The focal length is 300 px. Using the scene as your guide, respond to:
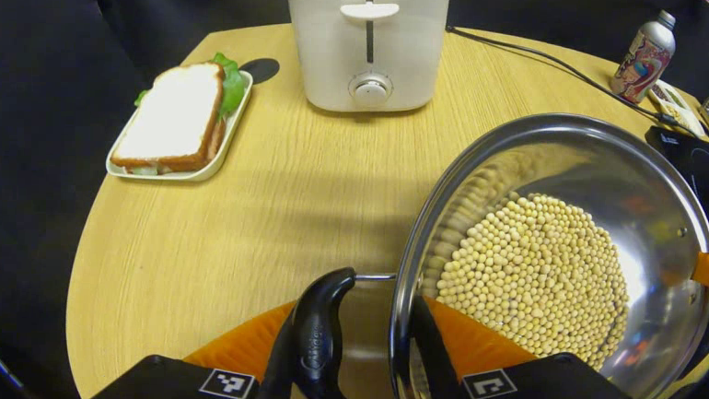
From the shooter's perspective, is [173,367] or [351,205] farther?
[351,205]

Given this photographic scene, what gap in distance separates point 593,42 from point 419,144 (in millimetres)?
515

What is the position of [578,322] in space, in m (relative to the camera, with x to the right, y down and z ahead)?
(0.166, 0.110, 0.155)

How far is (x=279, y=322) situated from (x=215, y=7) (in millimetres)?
546

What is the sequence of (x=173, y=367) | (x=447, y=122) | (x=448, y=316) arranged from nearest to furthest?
(x=173, y=367) → (x=448, y=316) → (x=447, y=122)

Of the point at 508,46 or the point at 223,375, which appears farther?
the point at 508,46

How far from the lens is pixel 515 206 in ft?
0.669

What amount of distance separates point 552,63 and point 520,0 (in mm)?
152

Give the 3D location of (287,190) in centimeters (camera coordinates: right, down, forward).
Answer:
(-5.1, -0.8, 21.9)

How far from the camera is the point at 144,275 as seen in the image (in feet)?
0.597

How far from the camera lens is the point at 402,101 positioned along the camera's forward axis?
238 millimetres

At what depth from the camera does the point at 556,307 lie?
165mm

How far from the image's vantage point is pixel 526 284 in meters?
0.177

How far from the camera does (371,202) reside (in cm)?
21.3

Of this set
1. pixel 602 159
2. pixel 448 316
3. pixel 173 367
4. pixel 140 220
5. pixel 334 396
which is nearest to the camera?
pixel 173 367

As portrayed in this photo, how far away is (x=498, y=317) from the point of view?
0.167 metres

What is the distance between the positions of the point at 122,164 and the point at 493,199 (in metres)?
0.317

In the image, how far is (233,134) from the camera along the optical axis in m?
0.238

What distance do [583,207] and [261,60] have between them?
1.258 ft

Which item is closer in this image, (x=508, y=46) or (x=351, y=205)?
(x=351, y=205)

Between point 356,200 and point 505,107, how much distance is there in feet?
0.635

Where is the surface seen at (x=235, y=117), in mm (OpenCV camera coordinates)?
(-106, -80, 236)

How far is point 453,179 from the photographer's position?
5.62 inches
